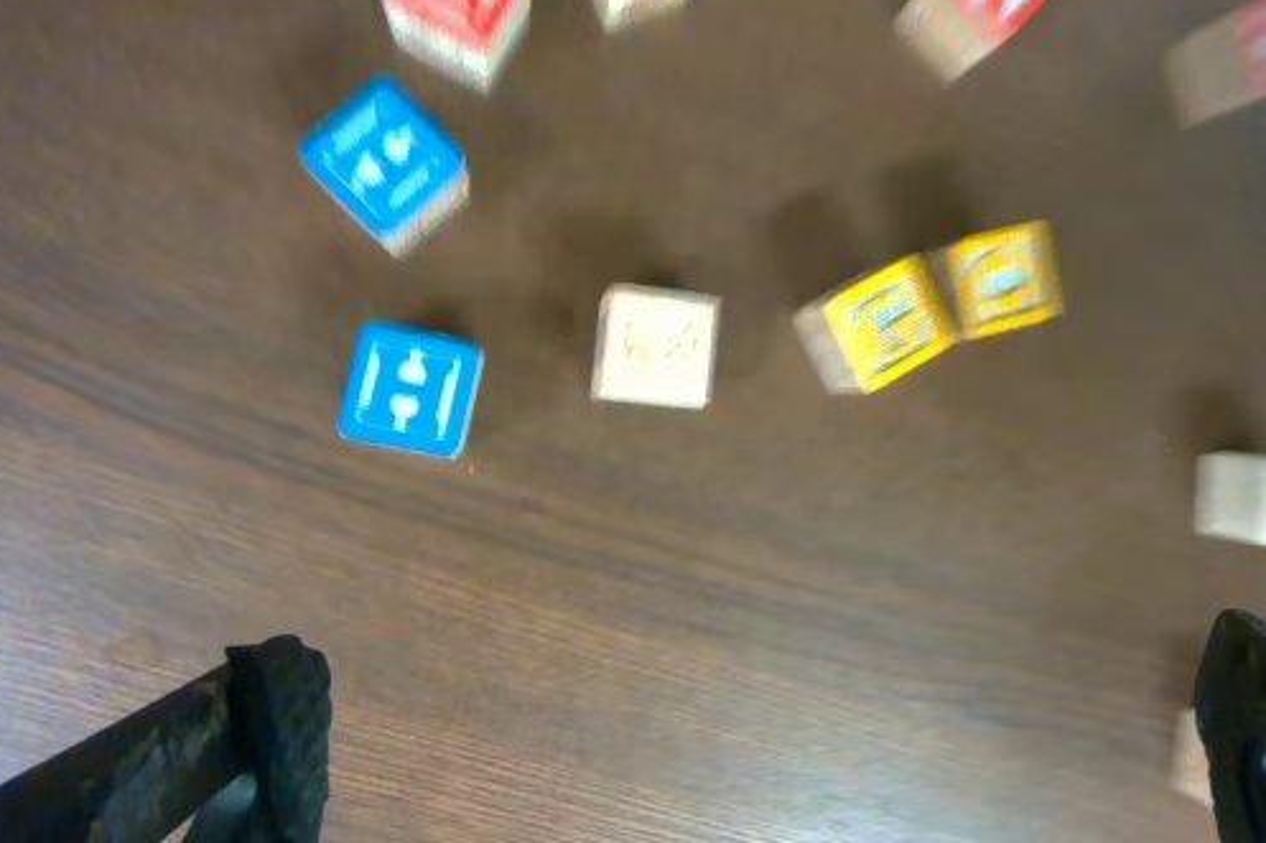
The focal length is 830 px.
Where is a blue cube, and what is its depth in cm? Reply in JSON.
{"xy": [416, 368], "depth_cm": 21.5}
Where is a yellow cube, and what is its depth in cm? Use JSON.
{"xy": [999, 271], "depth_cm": 25.8}
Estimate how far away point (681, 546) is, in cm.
26.3
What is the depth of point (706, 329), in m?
0.23
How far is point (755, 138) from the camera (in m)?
0.27
